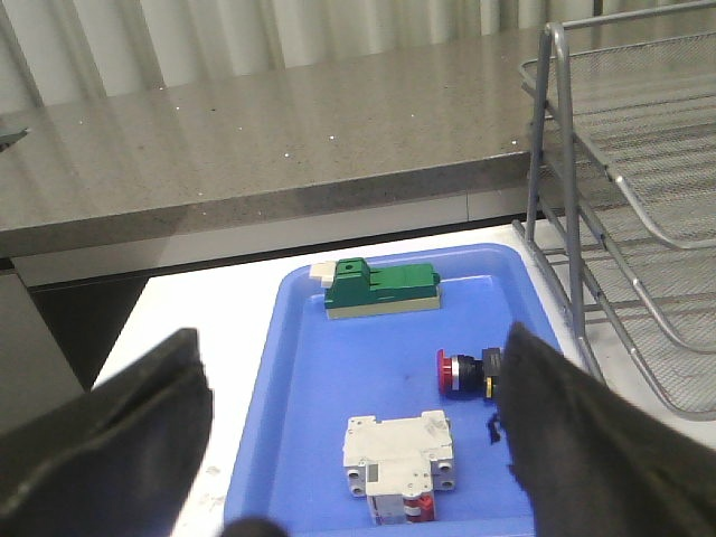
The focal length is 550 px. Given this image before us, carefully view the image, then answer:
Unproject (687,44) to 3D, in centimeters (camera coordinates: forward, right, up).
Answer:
(60.1, 35.7, 21.7)

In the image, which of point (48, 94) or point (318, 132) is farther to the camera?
point (48, 94)

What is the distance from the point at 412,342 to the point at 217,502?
0.217m

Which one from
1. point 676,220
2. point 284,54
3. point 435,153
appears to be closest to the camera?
point 676,220

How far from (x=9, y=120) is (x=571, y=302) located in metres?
1.206

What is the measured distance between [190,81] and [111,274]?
0.619m

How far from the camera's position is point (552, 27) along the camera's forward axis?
424 millimetres

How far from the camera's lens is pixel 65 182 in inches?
31.20

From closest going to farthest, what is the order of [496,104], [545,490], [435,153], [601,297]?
[545,490] → [601,297] → [435,153] → [496,104]

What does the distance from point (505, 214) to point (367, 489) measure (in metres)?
0.422

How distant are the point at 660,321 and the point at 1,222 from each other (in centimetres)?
74.1

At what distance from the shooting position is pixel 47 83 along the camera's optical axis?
3.969 ft

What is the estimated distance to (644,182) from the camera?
414 mm

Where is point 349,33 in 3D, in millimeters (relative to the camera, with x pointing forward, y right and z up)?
(1149, -19, 439)

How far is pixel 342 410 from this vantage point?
1.539 ft

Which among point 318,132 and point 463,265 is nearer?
point 463,265

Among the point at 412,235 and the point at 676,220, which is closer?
the point at 676,220

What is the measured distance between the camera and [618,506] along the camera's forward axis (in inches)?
2.90

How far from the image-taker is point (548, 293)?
556 mm

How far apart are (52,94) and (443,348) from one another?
3.682 ft

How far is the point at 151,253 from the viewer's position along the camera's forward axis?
0.706 m

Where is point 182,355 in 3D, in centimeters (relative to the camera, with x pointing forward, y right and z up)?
(9.5, -3.0, -1.9)

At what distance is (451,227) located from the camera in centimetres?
69.8
